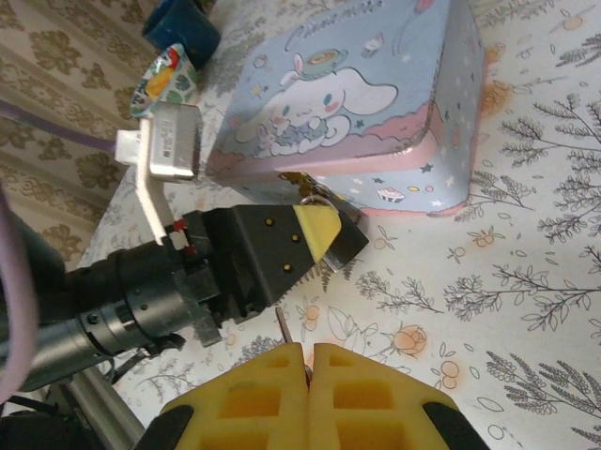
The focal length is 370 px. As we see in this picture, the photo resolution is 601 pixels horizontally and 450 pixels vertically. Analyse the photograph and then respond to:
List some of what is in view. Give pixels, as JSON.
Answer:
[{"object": "thin dark metal key", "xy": [282, 326]}]

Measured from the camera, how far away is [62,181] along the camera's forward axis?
0.610 m

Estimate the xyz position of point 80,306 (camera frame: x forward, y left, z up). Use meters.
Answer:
(0.185, 0.113, -0.041)

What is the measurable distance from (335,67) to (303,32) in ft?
0.206

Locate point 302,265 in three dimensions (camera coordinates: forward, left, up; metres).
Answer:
(0.206, 0.000, -0.023)

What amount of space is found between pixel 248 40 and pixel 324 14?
292mm

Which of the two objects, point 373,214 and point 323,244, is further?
point 373,214

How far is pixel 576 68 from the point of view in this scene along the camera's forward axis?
209 millimetres

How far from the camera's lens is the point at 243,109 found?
10.89 inches

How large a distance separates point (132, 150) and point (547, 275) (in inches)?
9.38

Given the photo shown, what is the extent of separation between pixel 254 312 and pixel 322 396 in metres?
0.140

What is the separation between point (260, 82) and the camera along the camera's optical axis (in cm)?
27.8

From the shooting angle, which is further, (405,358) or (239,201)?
(239,201)

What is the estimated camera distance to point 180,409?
64 mm

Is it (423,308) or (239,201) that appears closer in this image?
(423,308)

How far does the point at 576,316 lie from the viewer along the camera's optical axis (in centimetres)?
16.4

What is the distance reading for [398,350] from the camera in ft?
0.681

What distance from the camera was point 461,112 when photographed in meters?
0.198
